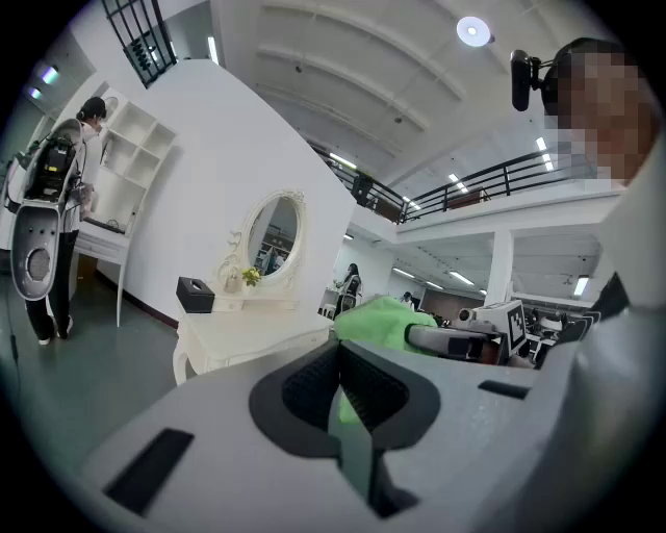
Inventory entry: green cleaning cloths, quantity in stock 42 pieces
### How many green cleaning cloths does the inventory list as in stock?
The inventory lists 42 pieces in stock.

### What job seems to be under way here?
Probably handling a green cloth

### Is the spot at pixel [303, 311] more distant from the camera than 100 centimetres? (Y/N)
Y.

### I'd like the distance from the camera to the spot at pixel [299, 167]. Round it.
102 centimetres.

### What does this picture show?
It shows a gripper's view of a green cloth in a bright, white hall with a dressing table and several people around.

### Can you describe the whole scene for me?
A wide, fisheye view shows a large white room with a high ceiling, a railed upper level and strip lights. A white dressing table with an ornate oval mirror stands by the wall, and a person wearing equipment on their back is at a white shelving desk on the left. In the foreground a dark gripper is close to the camera, with a bright green cloth and another robotic-looking gripper beyond it, and a person with a blurred face is at the upper right.

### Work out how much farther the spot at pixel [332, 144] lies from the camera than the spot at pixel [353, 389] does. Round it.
469 centimetres.

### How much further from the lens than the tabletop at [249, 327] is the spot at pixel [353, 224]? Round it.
280 centimetres.

